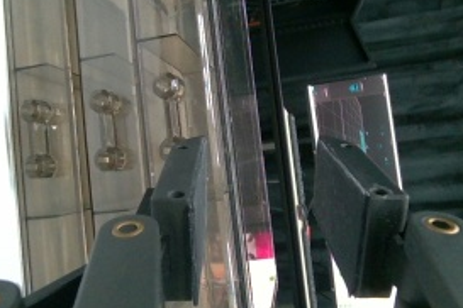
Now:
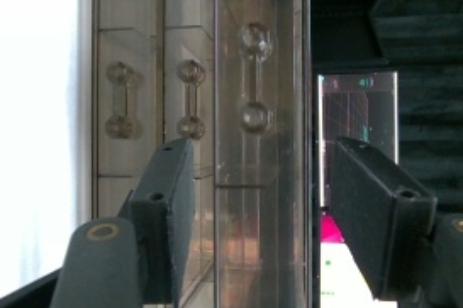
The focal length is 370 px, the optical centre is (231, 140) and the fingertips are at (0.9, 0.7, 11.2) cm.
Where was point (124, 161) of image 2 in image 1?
[50, 201]
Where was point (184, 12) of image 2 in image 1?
[97, 41]
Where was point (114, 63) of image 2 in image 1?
[28, 101]
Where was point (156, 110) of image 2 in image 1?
[78, 145]
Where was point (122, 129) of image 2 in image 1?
[43, 167]
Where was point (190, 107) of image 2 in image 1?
[106, 137]
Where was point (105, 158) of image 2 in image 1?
[29, 199]
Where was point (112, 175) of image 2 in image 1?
[40, 216]
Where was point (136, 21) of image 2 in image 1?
[51, 56]
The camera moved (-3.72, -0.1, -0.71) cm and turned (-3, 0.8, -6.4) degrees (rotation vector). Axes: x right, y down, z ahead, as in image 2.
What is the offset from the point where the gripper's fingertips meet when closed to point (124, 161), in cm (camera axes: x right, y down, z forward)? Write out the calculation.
Match in image 1: (50, 201)
Lens distortion: small
Without the rotation = (50, 201) rotated by (3, -0.8, 6.4) degrees = (40, 161)
Shift in x = 40 − 124 = -84 px
Pixels from centre = 40 − 231 = -191 px
Depth = (focal length × move right − pixels from centre × move ahead) ÷ shift = (370 × (-3.72) − (-191) × (-0.71)) ÷ (-84) = (-1376.4 − 135.61) ÷ (-84) = -1512.01 ÷ (-84) = 18.0 cm
Right of the camera = (x − centre x) × depth ÷ focal length = (124 − 231) × 18.0 ÷ 370 = -5.2 cm
Down from the camera = (y − centre y) × depth ÷ focal length = (161 − 140) × 18.0 ÷ 370 = 1.0 cm
From the fingertips = (right, down, depth) − fingertips = (-5.2, 1.0, 18.0) − (0.9, 0.7, 11.2) = (-6.1, 0.3, 6.8) cm
Between the fingers? no
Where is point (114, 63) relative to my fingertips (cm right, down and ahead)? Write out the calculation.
Match in image 1: (28, 101)
Lens distortion: small
Without the rotation = (28, 101) rotated by (3, -0.8, 6.4) degrees = (26, 58)
Shift in x = 26 − 114 = -88 px
Pixels from centre = 26 − 231 = -205 px
Depth = (focal length × move right − pixels from centre × move ahead) ÷ shift = (370 × (-3.72) − (-205) × (-0.71)) ÷ (-88) = (-1376.4 − 145.55) ÷ (-88) = -1521.95 ÷ (-88) = 17.3 cm
Right of the camera = (x − centre x) × depth ÷ focal length = (114 − 231) × 17.3 ÷ 370 = -5.5 cm
Down from the camera = (y − centre y) × depth ÷ focal length = (63 − 140) × 17.3 ÷ 370 = -3.6 cm
From the fingertips = (right, down, depth) − fingertips = (-5.5, -3.6, 17.3) − (0.9, 0.7, 11.2) = (-6.4, -4.3, 6.1) cm
Between the fingers? no
